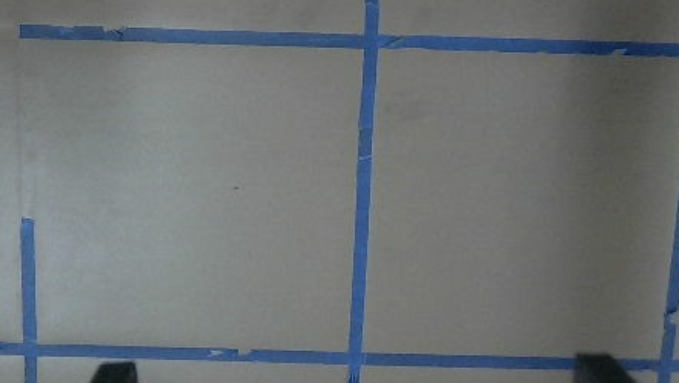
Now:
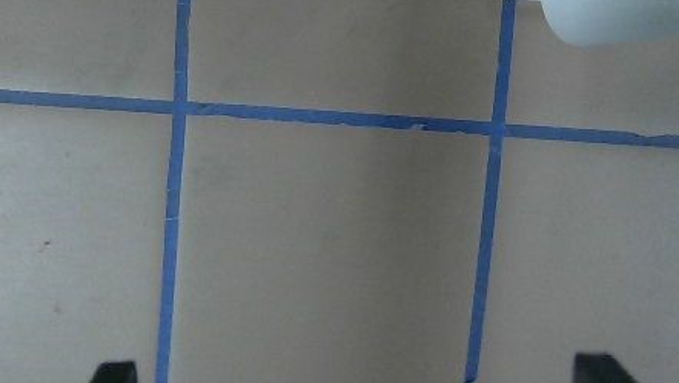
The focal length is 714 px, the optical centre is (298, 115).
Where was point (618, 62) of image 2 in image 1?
out of view
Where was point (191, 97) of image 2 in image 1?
[382, 30]
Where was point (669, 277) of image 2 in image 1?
out of view
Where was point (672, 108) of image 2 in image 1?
out of view
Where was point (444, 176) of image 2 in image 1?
[646, 102]
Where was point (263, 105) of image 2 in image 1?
[458, 35]
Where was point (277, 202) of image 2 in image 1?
[473, 136]
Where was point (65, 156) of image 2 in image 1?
[252, 96]
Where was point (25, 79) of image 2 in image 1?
[209, 17]
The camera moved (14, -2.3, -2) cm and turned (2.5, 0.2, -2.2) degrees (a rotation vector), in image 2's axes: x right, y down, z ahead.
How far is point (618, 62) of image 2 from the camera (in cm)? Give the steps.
Same point in image 1: out of view, so can't triangulate
Estimated depth ≈ 53.0 cm
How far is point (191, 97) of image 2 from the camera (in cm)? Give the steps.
Same point in image 1: (382, 30)
Lens distortion: small
Without the rotation = (382, 30) rotated by (-2.5, -0.2, 2.2) degrees = (382, 65)
Shift in x = 382 − 191 = 191 px
Pixels from centre = 382 − 298 = 84 px
Depth = (focal length × move right − pixels from centre × move ahead) / shift = (714 × 14 − 84 × (-2)) / 191 = (9996 − (-168)) / 191 = 10164 / 191 = 53.2 cm
